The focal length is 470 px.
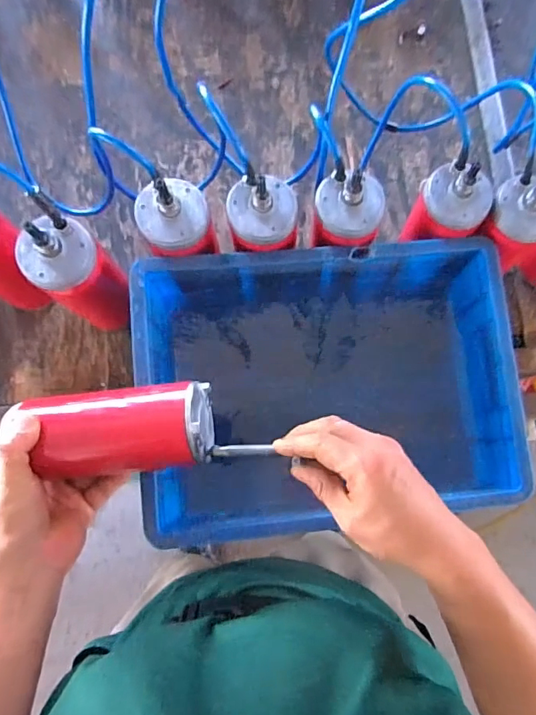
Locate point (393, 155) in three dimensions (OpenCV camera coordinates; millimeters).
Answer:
(185, -289, 691)

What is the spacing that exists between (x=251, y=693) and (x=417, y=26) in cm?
86.3

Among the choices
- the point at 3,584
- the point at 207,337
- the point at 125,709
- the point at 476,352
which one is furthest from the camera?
the point at 207,337

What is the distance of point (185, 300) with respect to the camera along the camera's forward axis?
58.3cm

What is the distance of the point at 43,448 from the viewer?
0.416m

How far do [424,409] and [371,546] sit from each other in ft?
1.007

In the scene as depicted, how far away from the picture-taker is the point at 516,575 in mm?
1200

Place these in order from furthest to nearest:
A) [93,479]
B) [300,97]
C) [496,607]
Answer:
[300,97] → [93,479] → [496,607]

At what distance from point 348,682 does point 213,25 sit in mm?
836

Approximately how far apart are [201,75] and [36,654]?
2.390 feet

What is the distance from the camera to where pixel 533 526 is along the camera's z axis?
1.215 metres

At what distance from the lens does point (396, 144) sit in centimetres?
70.0

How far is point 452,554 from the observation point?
0.322m

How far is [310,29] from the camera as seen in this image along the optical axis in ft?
2.411

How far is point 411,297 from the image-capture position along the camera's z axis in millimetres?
581

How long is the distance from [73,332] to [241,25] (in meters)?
0.511

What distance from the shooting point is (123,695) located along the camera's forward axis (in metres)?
0.282

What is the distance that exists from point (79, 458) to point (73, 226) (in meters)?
0.227

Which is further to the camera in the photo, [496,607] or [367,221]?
[367,221]

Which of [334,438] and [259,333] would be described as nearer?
[334,438]

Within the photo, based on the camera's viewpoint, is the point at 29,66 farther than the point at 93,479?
Yes

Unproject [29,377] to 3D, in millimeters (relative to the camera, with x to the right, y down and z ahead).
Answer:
(-302, 30, 639)

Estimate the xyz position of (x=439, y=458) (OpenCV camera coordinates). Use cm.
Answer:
(23.1, 13.6, 59.6)
